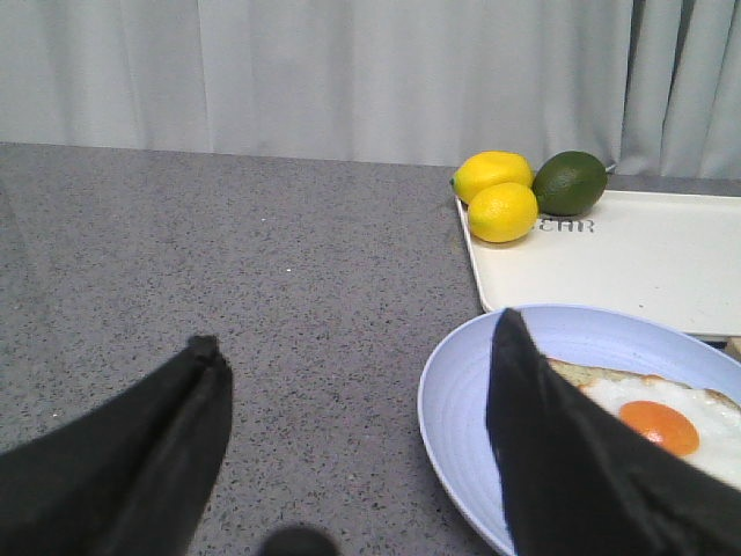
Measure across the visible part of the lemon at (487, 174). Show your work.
Actual span ≈ 7.9 cm
Opposite edges: (452, 184), (528, 163)
Apparent span = √((528 − 452)² + (184 − 163)²) = 79 px
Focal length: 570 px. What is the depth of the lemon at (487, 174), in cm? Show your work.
Depth = focal length × actual span / apparent span = 570 × 7.9 / 79 = 57.0 cm
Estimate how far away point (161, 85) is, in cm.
69.0
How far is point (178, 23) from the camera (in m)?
0.654
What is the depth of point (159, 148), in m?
0.731
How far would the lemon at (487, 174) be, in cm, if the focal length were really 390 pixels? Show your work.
Depth = focal length × actual span / apparent span = 390 × 7.9 / 79 = 39.0 cm
